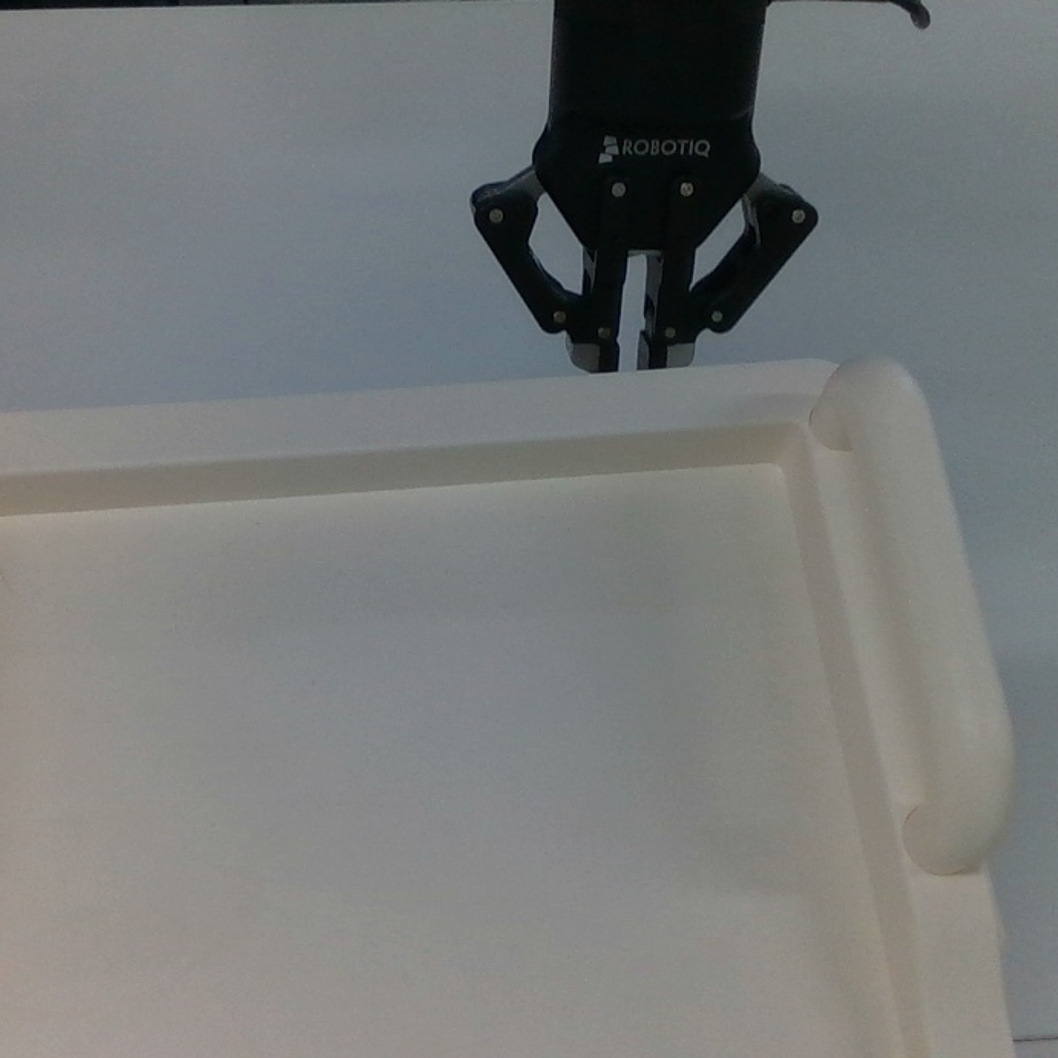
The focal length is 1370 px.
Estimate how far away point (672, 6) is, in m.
0.451
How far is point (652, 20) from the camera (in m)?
0.454
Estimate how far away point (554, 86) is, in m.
0.489
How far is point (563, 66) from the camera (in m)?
0.480
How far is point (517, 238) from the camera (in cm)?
50.6
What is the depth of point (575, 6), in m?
0.466
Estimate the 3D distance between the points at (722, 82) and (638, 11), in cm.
3.8
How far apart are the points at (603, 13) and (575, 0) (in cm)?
1.3
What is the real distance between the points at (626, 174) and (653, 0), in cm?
6.7
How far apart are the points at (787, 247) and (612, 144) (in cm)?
7.8
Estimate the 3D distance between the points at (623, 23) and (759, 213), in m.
0.098
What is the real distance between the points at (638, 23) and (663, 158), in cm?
5.7
